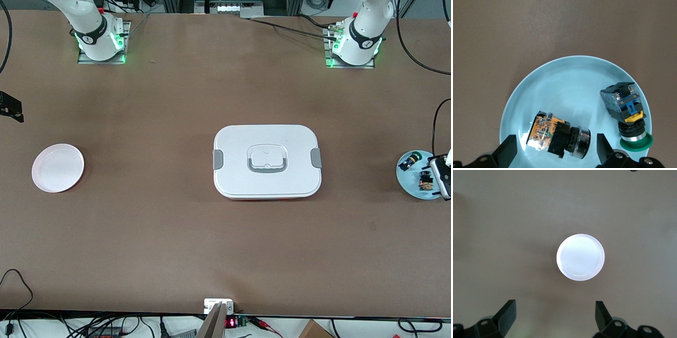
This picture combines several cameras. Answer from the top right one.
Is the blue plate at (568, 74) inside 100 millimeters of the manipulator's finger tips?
yes

